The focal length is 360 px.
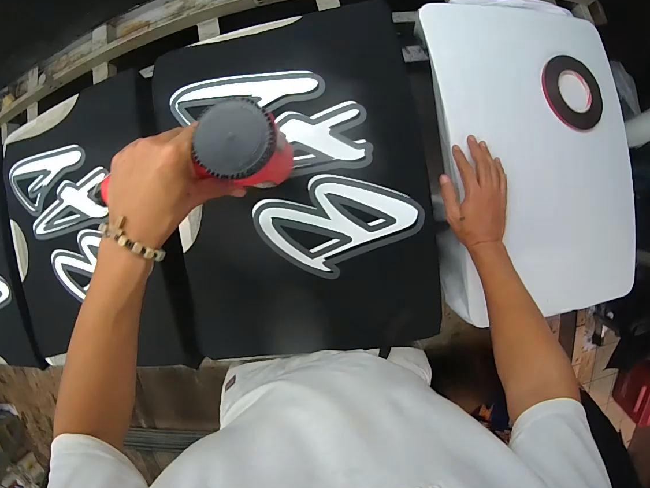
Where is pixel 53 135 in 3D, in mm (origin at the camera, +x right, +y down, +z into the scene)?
(-546, -241, 550)

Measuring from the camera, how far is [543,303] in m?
0.530

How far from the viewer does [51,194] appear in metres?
0.562

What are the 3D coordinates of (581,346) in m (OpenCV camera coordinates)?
(1.256, 0.451, 1.333)

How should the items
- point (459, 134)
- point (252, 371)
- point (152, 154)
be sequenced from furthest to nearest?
point (252, 371) → point (459, 134) → point (152, 154)

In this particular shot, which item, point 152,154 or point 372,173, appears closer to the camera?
point 152,154

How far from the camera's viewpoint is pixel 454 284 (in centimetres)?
60.2

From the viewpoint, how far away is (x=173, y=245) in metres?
0.564

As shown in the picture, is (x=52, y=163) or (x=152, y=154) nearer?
(x=152, y=154)

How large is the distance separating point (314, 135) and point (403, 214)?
181 mm

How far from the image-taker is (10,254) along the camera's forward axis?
1.900 feet

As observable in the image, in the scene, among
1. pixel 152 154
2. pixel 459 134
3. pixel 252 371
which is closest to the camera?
pixel 152 154

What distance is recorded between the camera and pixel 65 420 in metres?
0.256

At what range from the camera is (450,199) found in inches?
19.81

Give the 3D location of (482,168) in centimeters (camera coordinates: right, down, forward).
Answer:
(23.7, -11.6, 48.9)

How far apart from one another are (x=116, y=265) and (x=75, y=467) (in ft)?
0.629

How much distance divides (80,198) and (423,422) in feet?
2.197

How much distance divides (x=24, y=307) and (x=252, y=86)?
2.283 ft

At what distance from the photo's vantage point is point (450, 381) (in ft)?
3.231

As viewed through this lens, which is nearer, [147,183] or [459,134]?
[147,183]

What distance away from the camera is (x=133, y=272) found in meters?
0.278

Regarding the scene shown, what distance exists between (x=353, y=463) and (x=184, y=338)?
1.431ft

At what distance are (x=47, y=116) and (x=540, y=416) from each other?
935 millimetres
